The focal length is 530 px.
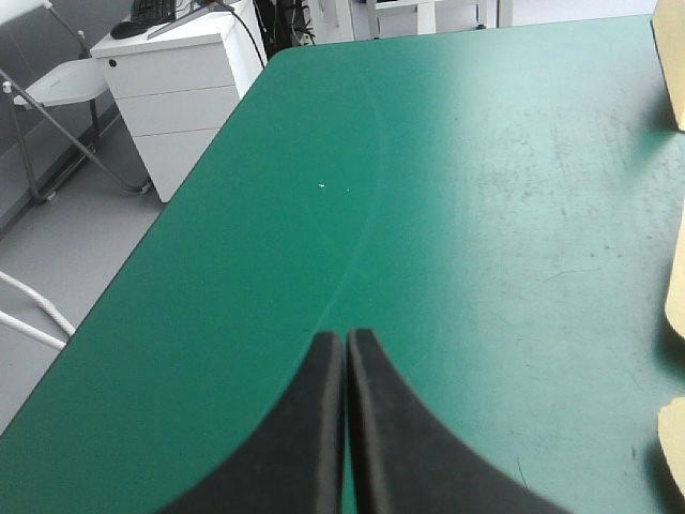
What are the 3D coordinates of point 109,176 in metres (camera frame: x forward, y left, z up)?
(1.978, 0.848, 0.202)

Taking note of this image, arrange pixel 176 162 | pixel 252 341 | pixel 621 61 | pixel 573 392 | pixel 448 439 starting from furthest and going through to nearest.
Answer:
pixel 176 162 > pixel 621 61 > pixel 252 341 > pixel 573 392 > pixel 448 439

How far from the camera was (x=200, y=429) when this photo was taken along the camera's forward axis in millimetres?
310

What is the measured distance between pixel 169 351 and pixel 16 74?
7.320 ft

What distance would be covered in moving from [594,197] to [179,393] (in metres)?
0.328

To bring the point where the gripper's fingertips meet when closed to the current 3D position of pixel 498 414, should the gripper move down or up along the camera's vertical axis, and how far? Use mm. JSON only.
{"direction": "down", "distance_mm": 68}

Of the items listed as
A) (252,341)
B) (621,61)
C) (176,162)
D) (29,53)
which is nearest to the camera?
(252,341)

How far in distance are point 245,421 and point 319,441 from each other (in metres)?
0.253

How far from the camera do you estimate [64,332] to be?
1476 mm

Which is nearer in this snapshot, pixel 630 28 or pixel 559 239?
pixel 559 239

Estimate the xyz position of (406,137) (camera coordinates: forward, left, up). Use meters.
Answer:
(0.519, -0.067, 0.091)

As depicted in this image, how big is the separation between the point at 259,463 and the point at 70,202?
221.1 cm

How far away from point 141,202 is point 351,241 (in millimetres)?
1701

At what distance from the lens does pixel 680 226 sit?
369 millimetres

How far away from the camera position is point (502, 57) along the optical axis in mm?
615

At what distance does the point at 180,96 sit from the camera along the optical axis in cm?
160.6

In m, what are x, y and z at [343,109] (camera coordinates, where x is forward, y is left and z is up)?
(0.585, -0.005, 0.134)

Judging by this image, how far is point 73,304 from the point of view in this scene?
1580 millimetres

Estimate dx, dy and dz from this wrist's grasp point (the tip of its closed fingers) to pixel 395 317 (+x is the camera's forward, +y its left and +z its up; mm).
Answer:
(229, -36, -26)

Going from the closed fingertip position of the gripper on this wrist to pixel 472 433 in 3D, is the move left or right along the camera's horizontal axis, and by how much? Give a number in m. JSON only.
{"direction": "right", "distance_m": 0.069}

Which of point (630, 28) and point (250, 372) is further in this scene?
point (630, 28)

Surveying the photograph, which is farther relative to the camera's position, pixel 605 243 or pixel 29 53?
pixel 29 53

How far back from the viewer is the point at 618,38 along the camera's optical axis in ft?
1.974

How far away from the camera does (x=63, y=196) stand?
2.075 meters

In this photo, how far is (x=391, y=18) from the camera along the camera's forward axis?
104.58 inches

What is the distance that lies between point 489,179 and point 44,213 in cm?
198.2

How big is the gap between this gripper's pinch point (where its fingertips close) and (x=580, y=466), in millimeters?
199
